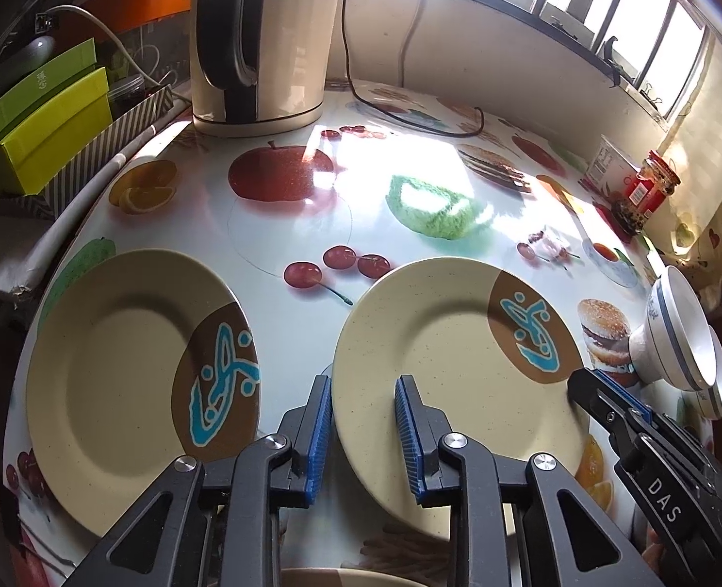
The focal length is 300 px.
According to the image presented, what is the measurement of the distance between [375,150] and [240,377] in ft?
0.734

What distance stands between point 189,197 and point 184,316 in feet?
0.351

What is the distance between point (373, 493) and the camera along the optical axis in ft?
0.302

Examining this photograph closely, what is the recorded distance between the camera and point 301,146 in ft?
0.768

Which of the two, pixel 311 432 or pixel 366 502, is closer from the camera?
pixel 311 432

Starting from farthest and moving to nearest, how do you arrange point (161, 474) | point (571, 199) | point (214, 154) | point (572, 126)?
point (572, 126)
point (571, 199)
point (214, 154)
point (161, 474)

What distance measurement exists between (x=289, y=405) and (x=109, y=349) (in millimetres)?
100

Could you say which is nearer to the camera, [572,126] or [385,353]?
[385,353]

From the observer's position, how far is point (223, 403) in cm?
10.3

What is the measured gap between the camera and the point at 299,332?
5.65 inches

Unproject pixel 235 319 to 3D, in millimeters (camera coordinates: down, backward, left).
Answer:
(11, -120, 54)

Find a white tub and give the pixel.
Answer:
[611,162]

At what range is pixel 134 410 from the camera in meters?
0.098

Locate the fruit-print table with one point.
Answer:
(290, 196)

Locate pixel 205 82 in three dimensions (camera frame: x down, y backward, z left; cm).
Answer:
(-19.3, -19.1, 13.9)

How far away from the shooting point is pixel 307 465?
0.069m

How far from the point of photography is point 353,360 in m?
0.121

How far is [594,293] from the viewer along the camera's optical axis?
0.207m

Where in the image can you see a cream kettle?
[261, 56]

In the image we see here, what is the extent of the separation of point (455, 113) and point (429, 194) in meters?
0.250
